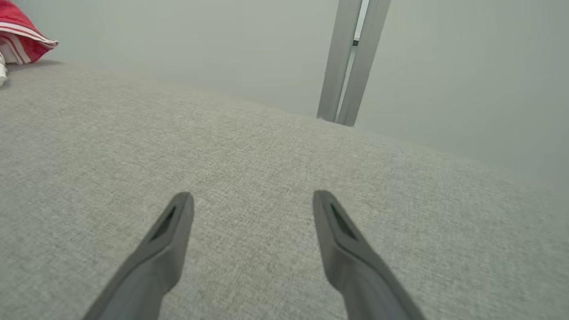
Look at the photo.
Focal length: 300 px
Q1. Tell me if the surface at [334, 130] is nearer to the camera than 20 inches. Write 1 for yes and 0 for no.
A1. 1

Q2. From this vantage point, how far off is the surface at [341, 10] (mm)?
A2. The camera is 541 millimetres from the surface at [341, 10].

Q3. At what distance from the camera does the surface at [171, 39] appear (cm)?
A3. The depth is 68.4 centimetres.

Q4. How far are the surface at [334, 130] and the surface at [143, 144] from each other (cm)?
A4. Roughly 17.1 centimetres.

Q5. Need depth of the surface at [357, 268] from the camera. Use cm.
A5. Its depth is about 7.8 centimetres.

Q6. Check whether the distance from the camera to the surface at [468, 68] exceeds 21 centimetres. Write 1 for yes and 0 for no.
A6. 1

